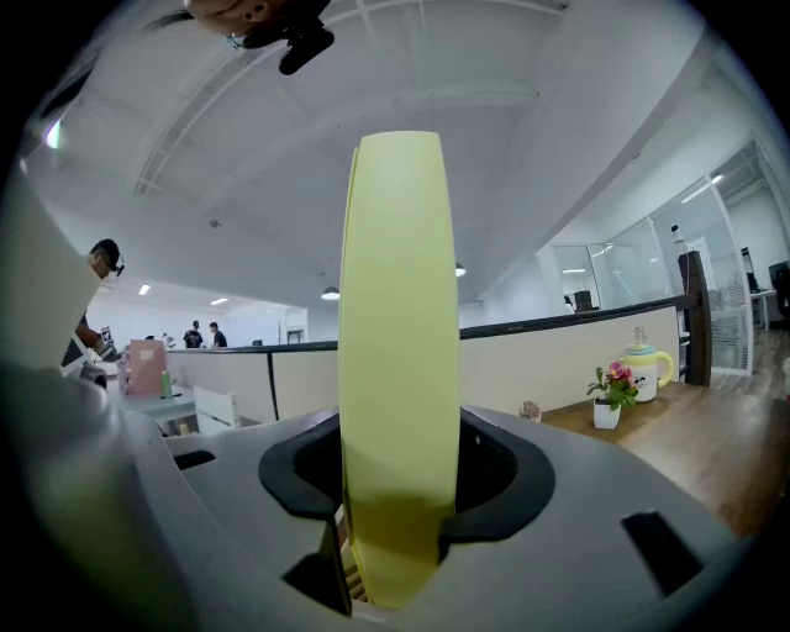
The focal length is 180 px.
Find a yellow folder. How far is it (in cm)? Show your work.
Position in the image: (399, 293)
Endpoints: (340, 369), (457, 369)
Span in pixels = 457 - 340 = 117 px
True span ~ 4.6 cm
Depth = focal length * true span / span in pixels = 180 * 4.6 / 117 = 7.1 cm
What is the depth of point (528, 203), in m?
2.30
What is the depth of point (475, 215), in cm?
365.3
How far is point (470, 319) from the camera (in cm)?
618.8
